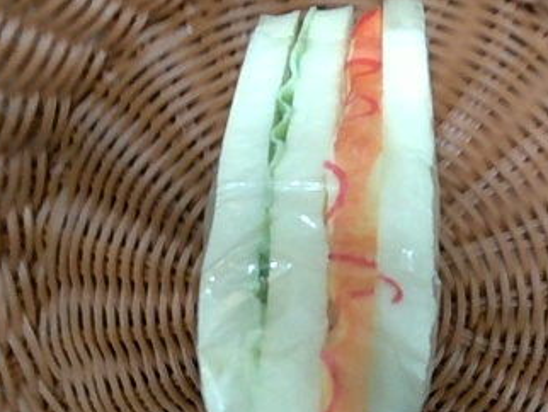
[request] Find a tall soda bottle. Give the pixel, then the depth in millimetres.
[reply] The camera can't see the tall soda bottle from here.
